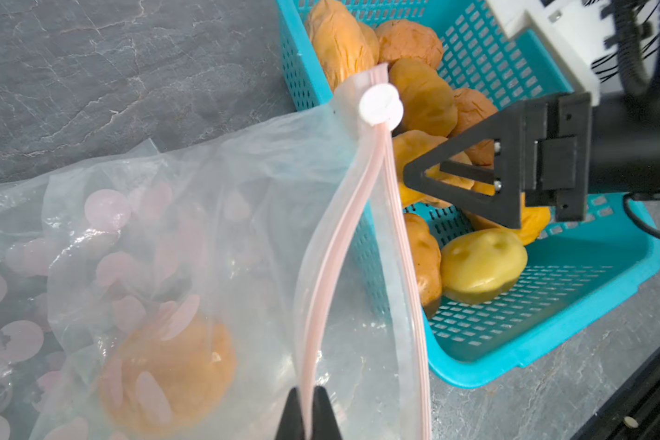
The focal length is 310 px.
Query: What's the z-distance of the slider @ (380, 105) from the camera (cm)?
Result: 12.4 cm
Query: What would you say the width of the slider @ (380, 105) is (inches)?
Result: 0.7 in
